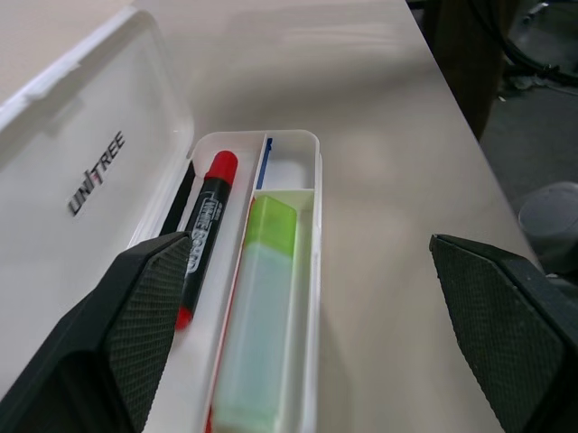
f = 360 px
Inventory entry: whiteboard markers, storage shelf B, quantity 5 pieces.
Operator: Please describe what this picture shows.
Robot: A white case containing a black and red marker and a translucent green object rests on a pale table, with two dark gripper fingers visible at the edges of the view.
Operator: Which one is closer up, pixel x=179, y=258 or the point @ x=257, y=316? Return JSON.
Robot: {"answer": "pixel x=179, y=258"}
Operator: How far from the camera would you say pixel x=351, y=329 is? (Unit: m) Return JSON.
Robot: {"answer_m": 0.168}
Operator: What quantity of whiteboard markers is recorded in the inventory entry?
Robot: 5 pieces
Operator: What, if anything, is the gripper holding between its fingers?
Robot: The gripper is not holding anything between its fingers.
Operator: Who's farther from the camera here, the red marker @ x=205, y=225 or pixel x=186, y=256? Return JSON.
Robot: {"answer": "red marker @ x=205, y=225"}
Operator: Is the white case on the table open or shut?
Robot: It is open.
